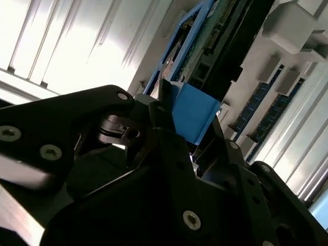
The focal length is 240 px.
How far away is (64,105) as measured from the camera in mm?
86

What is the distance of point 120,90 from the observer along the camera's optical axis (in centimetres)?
11.2

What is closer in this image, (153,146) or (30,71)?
(153,146)

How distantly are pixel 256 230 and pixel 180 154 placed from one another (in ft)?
0.11

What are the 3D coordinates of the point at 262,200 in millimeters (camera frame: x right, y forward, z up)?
(37, 87, -29)

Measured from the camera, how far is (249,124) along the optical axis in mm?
344

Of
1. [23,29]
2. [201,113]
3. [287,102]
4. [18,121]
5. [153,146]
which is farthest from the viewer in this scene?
[287,102]

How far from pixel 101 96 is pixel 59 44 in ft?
0.74

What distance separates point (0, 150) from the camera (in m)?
0.06

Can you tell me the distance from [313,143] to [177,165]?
1.254 ft

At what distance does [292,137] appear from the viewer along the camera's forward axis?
37.2 cm

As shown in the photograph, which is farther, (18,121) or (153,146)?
(153,146)

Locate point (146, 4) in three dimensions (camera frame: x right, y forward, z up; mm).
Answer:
(-21, 284, 144)

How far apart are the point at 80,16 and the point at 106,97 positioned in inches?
8.81

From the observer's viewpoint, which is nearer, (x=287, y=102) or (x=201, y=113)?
(x=201, y=113)

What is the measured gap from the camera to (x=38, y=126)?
0.07 m

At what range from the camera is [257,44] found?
0.31 meters

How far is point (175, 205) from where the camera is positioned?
0.216 feet

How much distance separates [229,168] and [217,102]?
0.04 meters

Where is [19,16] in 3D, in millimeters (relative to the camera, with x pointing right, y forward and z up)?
(-166, 269, 122)

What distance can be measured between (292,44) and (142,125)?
0.14 m

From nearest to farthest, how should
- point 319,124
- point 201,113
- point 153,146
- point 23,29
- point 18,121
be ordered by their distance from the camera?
point 18,121 → point 153,146 → point 201,113 → point 23,29 → point 319,124

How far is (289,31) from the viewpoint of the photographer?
171mm
